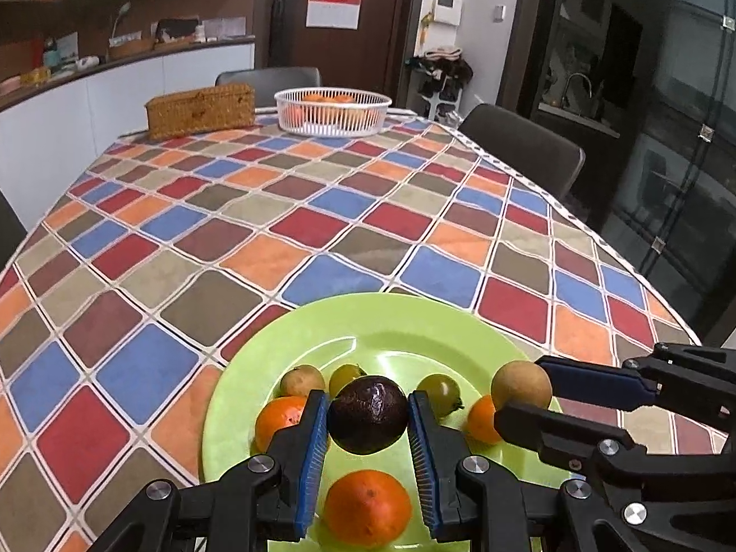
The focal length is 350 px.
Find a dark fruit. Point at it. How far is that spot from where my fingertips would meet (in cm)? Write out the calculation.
Where the fingertips would meet: at (366, 402), depth ≈ 13.1 cm
Dark fruit: at (369, 413), depth ≈ 10.8 cm
Forward = object depth - fingertip depth = 10.8 - 13.1 = -2.3 cm
Right of the fingertips ≈ 0.1 cm
Down from the fingertips ≈ -0.2 cm
Straight-line distance = sqrt(forward^2 + right^2 + down^2) = sqrt((-2.3)^2 + 0.1^2 + (-0.2)^2) = 2.3 cm
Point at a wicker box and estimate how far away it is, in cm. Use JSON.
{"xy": [220, 106], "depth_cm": 61.0}
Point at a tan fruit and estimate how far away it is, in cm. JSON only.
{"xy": [519, 380], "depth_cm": 12.5}
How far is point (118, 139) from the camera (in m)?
0.65
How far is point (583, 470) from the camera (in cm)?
8.8
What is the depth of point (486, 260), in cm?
35.6
